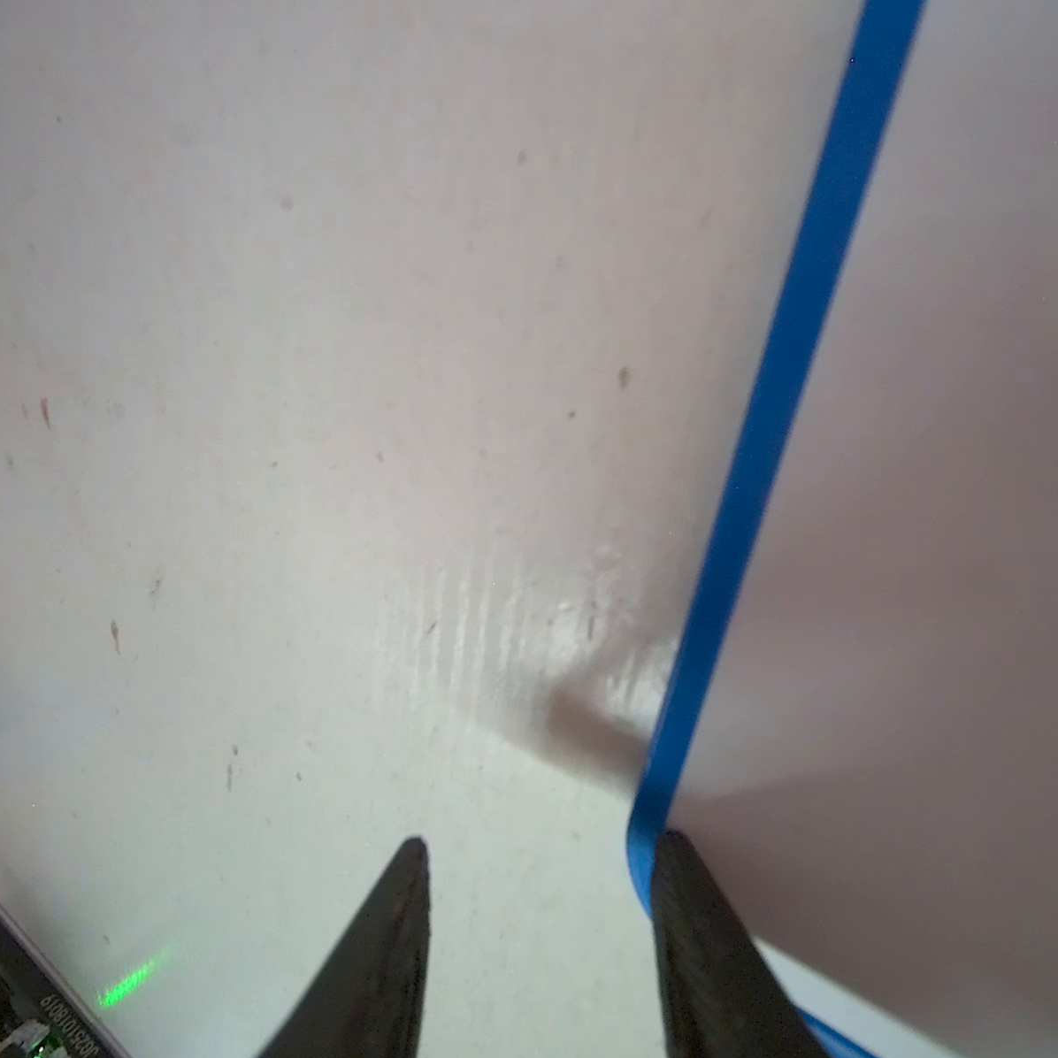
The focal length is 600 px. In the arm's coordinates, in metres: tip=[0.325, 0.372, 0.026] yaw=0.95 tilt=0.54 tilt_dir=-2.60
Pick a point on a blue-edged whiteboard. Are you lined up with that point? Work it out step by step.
Blue-edged whiteboard: at (1046, 776)
Spot straight below the gripper: (601, 797)
Gap right in the image ≈ 0.061 m
Gap up in the image ≈ 0.026 m
Image right, in the arm's axes = (cos(yaw), sin(yaw)) = (cos(0.95), sin(0.95)) = (0.582, 0.813)
Image up, in the arm's axes = (-sin(yaw), cos(yaw)) = (-0.813, 0.582)
Move = gap right * image right + gap up * image up = 0.061 * (0.582, 0.813) + 0.026 * (-0.813, 0.582) = (0.014, 0.065) m
Goal = tip + move = (0.325, 0.372) + (0.014, 0.065) = (0.339, 0.437) m
Length of the move = sqrt(0.014^2 + 0.065^2) = 0.066 m
Lined up (within 0.02 m)? 0.066 >= 0.02, so no
